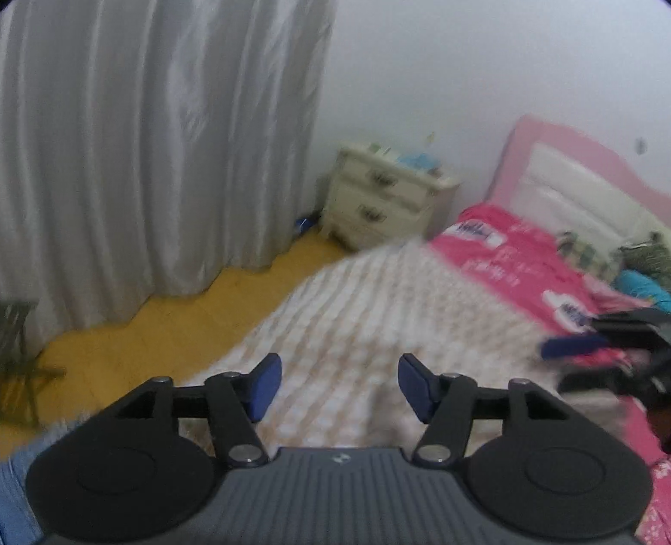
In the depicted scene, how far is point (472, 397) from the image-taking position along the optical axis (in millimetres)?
82

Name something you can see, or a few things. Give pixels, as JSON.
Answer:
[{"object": "pink patterned cover", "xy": [522, 266]}]

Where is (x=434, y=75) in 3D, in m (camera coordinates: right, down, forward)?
(0.480, -0.969, 1.296)

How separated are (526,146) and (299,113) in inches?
41.17

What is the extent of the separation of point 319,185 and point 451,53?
965 millimetres

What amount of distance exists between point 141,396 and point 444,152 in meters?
1.61

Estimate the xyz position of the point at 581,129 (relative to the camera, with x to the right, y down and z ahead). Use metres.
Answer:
(1.158, -0.690, 1.065)

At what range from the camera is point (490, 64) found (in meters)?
1.16

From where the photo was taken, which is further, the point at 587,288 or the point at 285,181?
the point at 285,181

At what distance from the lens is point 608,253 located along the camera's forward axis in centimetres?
107.8

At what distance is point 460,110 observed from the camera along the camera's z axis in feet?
4.34

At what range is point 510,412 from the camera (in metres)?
0.07

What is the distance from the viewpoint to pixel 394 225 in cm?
136.8

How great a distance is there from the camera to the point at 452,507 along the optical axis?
4.1 centimetres

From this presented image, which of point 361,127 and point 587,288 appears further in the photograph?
point 361,127

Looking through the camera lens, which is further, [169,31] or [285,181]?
[285,181]

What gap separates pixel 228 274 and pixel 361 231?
630mm

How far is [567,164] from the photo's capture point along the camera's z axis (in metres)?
1.13
